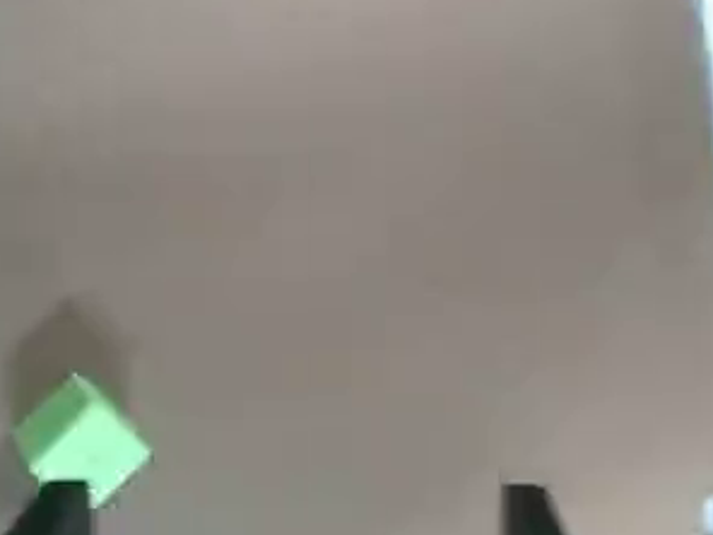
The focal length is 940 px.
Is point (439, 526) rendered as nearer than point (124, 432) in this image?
No

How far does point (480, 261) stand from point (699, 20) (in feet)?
0.35

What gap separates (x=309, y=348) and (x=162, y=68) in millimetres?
84

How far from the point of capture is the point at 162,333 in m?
0.23

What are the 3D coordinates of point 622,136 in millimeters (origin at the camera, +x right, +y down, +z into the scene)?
(83, -41, 289)

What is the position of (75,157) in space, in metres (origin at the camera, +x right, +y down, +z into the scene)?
(-0.062, -0.025, 0.206)

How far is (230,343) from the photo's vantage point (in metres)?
0.24

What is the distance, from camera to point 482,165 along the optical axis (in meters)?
0.26

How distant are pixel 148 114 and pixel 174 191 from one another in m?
0.02

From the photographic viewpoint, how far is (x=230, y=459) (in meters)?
0.25

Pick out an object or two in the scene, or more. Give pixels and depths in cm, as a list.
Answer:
- green cube (83, 437): 19.8 cm

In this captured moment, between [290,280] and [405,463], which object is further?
[405,463]

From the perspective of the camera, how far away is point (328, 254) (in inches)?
9.69

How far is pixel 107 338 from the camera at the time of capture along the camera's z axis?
22.1 cm

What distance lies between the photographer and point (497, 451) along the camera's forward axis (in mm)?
297

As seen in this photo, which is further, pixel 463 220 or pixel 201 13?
pixel 463 220

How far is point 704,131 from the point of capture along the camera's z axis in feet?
1.01

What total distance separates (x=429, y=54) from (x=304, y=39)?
0.04m
